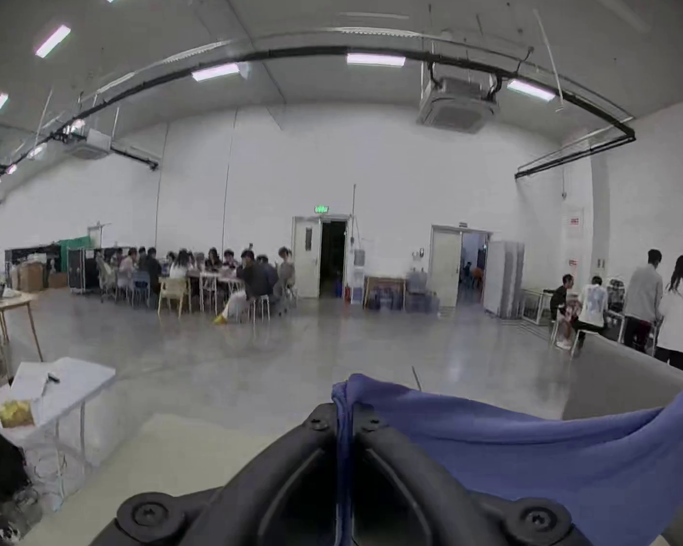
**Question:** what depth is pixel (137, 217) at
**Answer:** 6988mm

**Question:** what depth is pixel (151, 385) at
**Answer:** 2009mm

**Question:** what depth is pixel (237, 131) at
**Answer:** 6730mm

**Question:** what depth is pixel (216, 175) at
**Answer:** 6850mm

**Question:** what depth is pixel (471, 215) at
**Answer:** 6649mm

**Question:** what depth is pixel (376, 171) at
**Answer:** 6699mm

